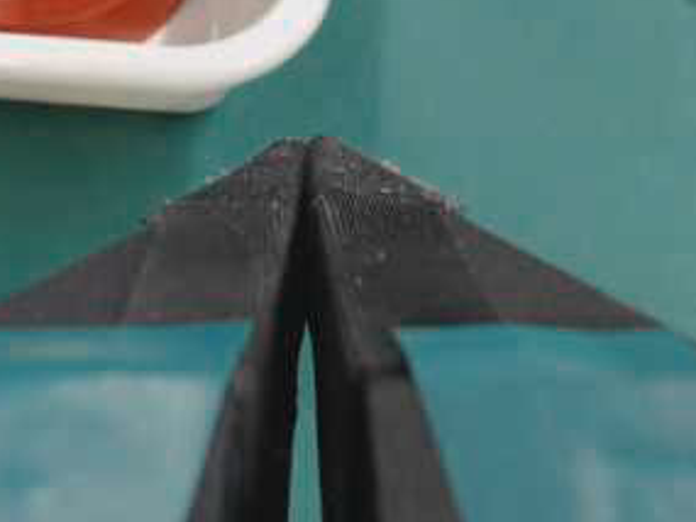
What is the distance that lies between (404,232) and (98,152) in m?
0.203

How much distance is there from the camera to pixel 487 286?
0.106 meters

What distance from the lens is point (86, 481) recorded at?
0.262 ft

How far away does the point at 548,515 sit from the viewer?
7.9 cm

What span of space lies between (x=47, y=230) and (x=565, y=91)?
0.367 ft

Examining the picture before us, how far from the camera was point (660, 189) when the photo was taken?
1.030ft

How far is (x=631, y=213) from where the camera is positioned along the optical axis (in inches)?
12.20

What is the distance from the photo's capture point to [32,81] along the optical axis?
287mm

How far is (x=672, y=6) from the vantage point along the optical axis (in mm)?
345

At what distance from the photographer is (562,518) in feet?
0.257

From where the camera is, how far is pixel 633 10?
1.127 feet

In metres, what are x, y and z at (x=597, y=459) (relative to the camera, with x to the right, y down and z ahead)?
(0.013, 0.010, 0.082)

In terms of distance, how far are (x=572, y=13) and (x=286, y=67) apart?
0.065 m

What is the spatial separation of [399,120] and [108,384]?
0.780 ft

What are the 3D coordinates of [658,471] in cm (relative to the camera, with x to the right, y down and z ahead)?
(1.6, 1.1, 8.1)

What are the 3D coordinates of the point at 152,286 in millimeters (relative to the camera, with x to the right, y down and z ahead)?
(-13, 2, 106)
